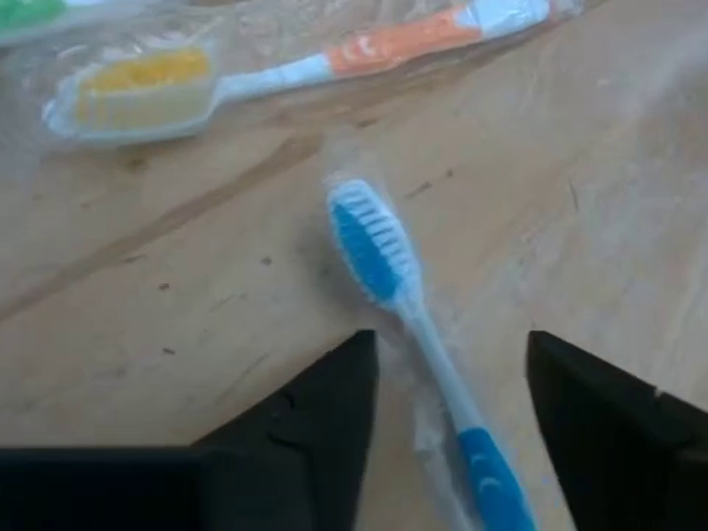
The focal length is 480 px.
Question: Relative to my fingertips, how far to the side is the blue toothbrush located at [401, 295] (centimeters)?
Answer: left 1.1 centimeters

